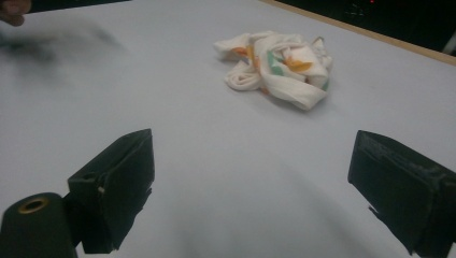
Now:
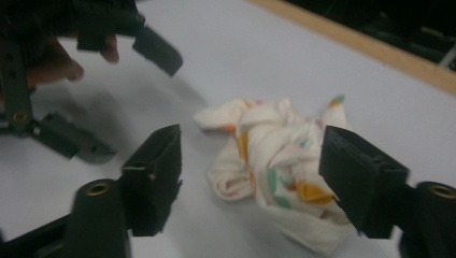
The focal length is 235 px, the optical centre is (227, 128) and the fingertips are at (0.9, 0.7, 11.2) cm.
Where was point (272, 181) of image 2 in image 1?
[270, 58]
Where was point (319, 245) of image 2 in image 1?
[303, 97]
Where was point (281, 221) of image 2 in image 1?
[276, 83]
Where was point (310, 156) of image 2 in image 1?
[296, 44]
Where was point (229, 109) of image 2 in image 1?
[240, 38]
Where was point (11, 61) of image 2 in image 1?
out of view
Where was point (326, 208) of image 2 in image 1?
[307, 73]
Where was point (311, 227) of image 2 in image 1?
[297, 86]
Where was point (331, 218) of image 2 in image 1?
[311, 83]
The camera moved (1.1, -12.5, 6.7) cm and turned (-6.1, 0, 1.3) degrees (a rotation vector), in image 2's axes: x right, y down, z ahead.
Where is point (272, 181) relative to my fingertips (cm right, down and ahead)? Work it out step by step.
Same point in image 1: (270, 58)
Lens distortion: small
With the camera's turn undone = (270, 58) rotated by (6.1, 0, -1.3) degrees = (270, 29)
Parallax in y = 29 - 181 = -152 px
Pixels from centre = 29 - 128 = -99 px
Depth = (focal length × move down - pixels from centre × move ahead) / parallax = (235 × (-12.5) - (-99) × 6.7) / (-152) = (-2937.5 - (-663.3)) / (-152) = -2274.2 / (-152) = 15.0 cm
Right of the camera = (x - centre x) × depth / focal length = (272 - 227) × 15.0 / 235 = 2.9 cm
Down from the camera = (y - centre y) × depth / focal length = (181 - 128) × 15.0 / 235 = 3.4 cm
Offset = (right, down, depth) - fingertips = (2.9, 3.4, 15.0) - (0.9, 0.7, 11.2) = (2.0, 2.7, 3.8) cm
Would the fingertips close on that exact spot? no
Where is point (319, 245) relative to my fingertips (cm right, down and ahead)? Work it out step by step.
Same point in image 1: (303, 97)
Lens distortion: small
With the camera's turn undone = (303, 97) rotated by (6.1, 0, -1.3) degrees = (304, 69)
Parallax in y = 69 - 245 = -176 px
Pixels from centre = 69 - 128 = -59 px
Depth = (focal length × move down - pixels from centre × move ahead) / parallax = (235 × (-12.5) - (-59) × 6.7) / (-176) = (-2937.5 - (-395.3)) / (-176) = -2542.2 / (-176) = 14.4 cm
Right of the camera = (x - centre x) × depth / focal length = (319 - 227) × 14.4 / 235 = 5.6 cm
Down from the camera = (y - centre y) × depth / focal length = (245 - 128) × 14.4 / 235 = 7.2 cm
Offset = (right, down, depth) - fingertips = (5.6, 7.2, 14.4) - (0.9, 0.7, 11.2) = (4.7, 6.5, 3.2) cm
Would the fingertips close on that exact spot? no
